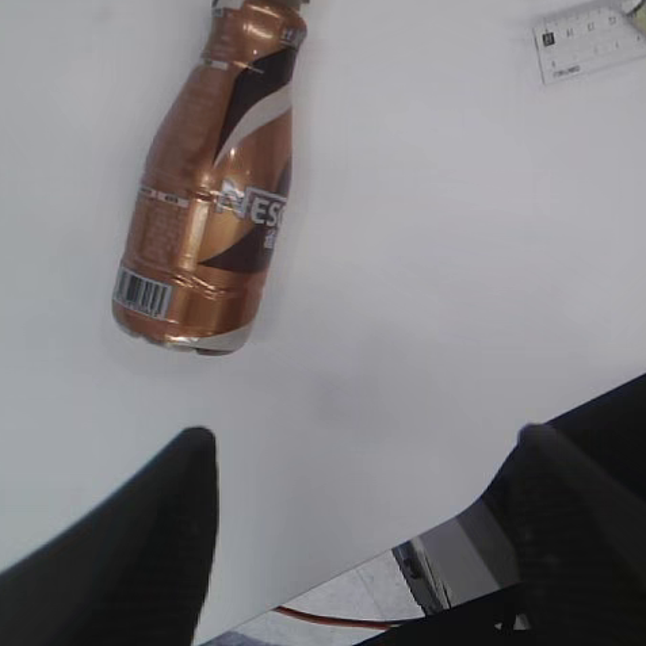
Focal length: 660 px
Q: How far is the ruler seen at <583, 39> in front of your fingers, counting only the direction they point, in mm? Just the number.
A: 223
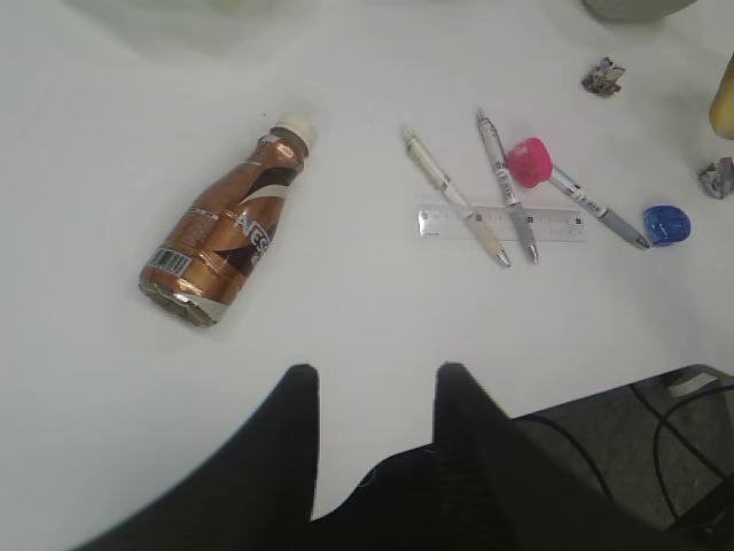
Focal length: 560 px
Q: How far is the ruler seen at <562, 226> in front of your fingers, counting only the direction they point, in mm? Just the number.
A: 374
